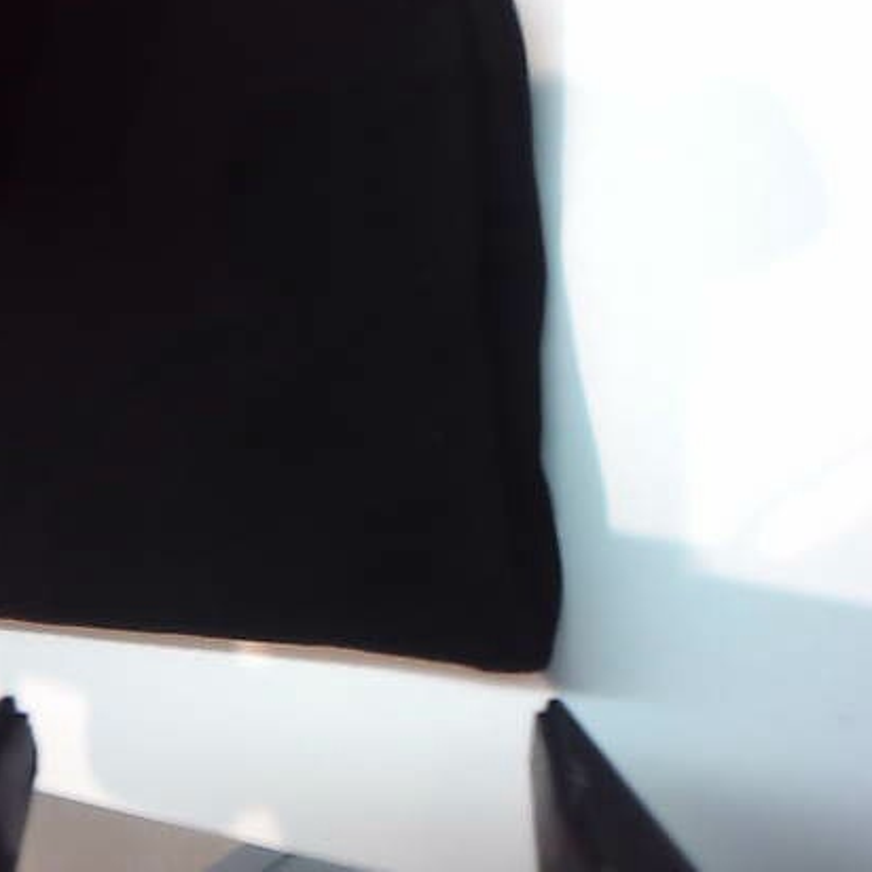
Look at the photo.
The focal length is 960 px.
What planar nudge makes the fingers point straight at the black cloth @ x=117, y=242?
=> 0.039 metres to the left / 0.011 metres up
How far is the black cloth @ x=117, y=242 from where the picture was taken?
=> ~0.170 metres
